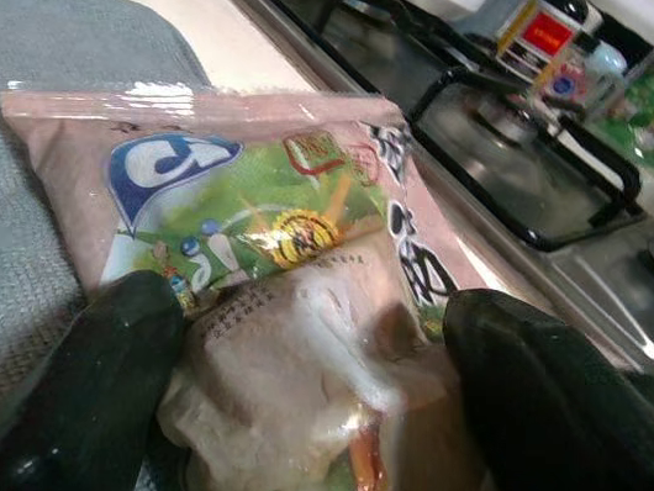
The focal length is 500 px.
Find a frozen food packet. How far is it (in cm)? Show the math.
Position in the image: (311, 400)
Endpoints: (192, 490), (457, 380)
Size in the image = sqrt((457 - 192)^2 + (490 - 380)^2) = 287 px
Real size ≈ 4.9 cm
Distance = focal length * real size / size in the image = 500 * 4.9 / 287 = 8.5 cm
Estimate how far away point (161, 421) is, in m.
0.082
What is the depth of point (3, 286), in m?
0.093
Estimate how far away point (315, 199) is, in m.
0.121
